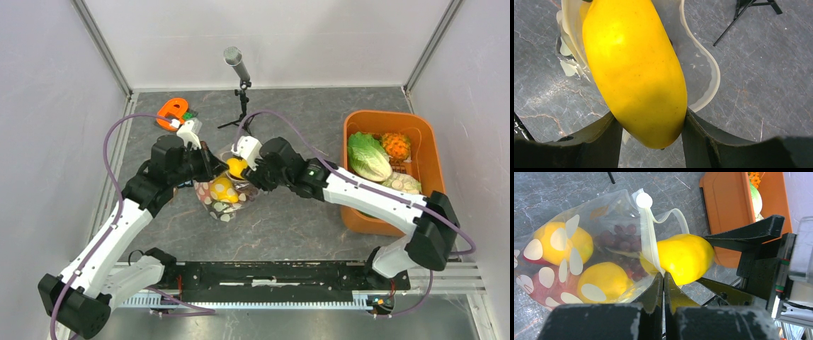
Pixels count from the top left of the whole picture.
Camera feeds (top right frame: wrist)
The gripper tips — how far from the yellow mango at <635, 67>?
The yellow mango at <635, 67> is 6.8 centimetres away.
